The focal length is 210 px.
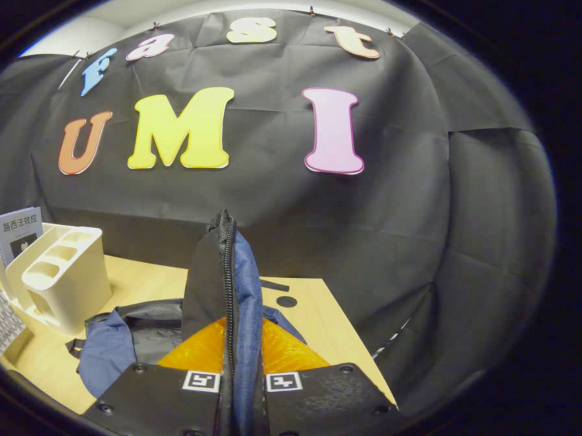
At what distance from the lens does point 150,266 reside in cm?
57.2

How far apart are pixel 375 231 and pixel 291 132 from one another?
39.8cm

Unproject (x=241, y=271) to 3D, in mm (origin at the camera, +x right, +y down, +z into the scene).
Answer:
(-31, 40, 132)

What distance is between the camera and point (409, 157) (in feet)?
1.86

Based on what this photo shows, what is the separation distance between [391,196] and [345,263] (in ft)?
0.89

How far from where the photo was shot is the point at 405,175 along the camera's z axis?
22.78 inches

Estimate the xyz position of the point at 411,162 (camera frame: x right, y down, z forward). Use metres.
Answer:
(0.386, -0.200, 0.571)

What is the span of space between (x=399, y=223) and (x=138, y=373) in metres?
0.69

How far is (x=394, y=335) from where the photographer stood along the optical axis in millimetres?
667

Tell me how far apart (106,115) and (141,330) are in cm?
86.4

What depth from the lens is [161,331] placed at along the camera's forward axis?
273 mm

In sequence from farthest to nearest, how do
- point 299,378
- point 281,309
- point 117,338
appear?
point 281,309 > point 117,338 > point 299,378

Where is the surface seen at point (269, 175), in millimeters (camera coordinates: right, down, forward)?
(-53, -130, 567)

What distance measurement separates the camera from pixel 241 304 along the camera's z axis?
0.12 m

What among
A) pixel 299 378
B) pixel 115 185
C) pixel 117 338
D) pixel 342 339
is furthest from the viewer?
pixel 115 185

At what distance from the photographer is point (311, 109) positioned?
548 mm

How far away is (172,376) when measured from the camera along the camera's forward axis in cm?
4.9

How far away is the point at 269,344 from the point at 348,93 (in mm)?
694

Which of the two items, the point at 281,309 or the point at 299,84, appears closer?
the point at 281,309

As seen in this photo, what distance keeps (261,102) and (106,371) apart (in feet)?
2.60

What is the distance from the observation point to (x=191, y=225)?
0.57 meters

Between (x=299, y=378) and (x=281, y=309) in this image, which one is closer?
(x=299, y=378)
